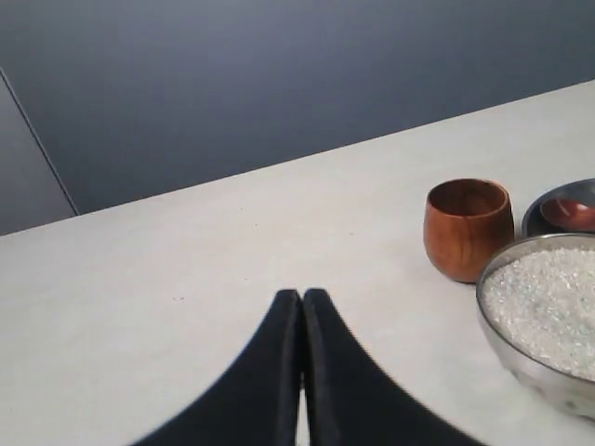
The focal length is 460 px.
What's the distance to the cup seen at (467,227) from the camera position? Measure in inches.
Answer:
Around 14.6 inches
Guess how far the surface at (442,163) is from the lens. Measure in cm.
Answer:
Around 61.5 centimetres
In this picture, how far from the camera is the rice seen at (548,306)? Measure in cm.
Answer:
Around 30.9 centimetres
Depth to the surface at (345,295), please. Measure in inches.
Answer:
Around 16.9 inches
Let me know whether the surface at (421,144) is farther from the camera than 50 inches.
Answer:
No
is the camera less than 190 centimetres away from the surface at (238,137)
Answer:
Yes
